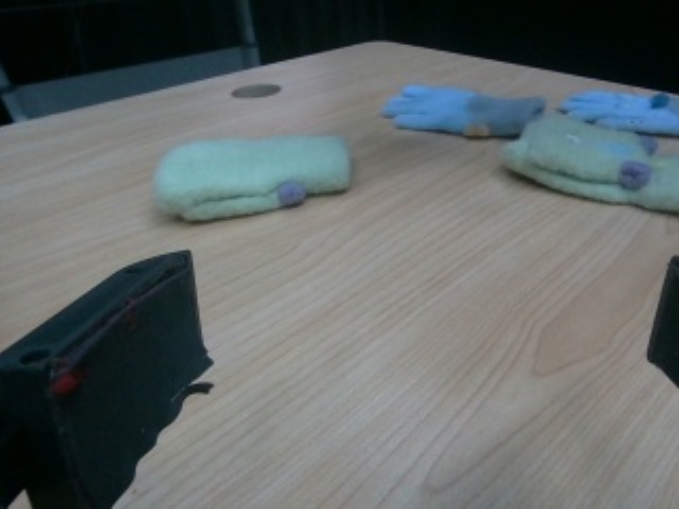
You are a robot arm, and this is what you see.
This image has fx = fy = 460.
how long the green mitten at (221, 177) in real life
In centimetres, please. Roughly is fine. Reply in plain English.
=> About 11 cm, I think.
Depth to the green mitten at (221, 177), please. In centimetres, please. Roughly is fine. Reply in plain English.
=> Depth: 26 cm.
